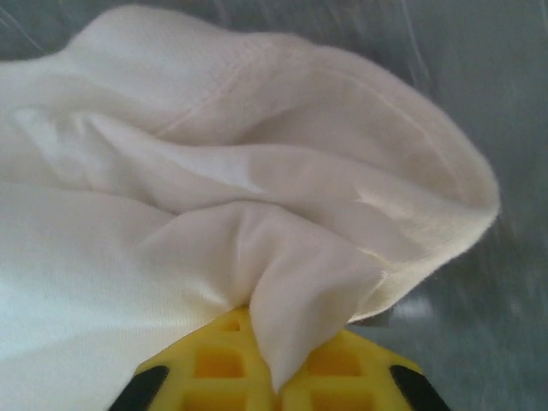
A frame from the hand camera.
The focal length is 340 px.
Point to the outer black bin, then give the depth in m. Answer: No outer black bin in view, so I can't say.
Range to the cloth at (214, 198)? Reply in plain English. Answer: 0.083 m from the camera.
